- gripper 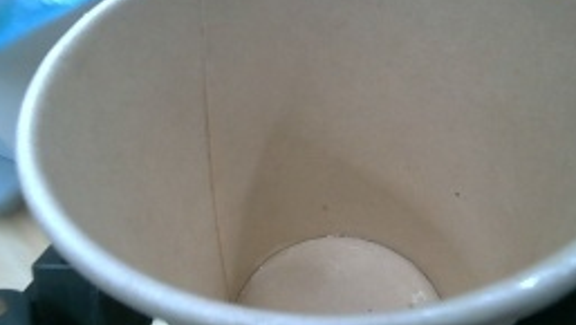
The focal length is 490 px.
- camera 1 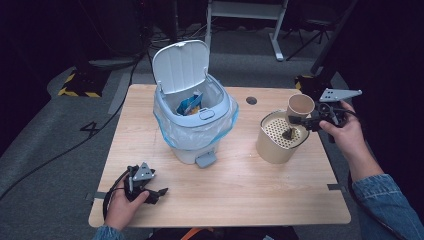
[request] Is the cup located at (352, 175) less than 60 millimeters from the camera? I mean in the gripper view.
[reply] no
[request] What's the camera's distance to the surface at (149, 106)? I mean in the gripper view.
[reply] 90 millimeters
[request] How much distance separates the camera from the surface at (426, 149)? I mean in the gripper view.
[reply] 116 millimeters
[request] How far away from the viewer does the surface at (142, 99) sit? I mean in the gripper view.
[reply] 88 millimeters
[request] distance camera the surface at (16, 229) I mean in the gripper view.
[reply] 335 millimeters
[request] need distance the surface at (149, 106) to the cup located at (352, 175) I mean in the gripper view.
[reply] 69 millimeters
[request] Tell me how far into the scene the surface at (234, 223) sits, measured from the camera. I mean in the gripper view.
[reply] 139 millimeters
